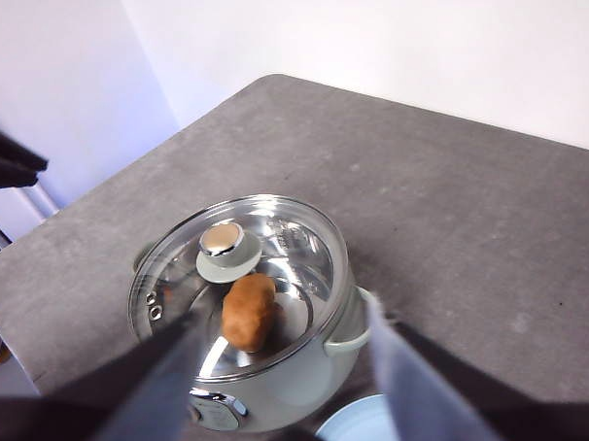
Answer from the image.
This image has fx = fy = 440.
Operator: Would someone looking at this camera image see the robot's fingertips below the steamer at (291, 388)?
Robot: No
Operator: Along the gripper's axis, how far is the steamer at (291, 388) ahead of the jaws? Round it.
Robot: Approximately 22 centimeters
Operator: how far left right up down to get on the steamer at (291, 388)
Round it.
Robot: 0 centimeters right and 21 centimeters down
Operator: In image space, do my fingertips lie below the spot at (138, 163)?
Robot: Yes
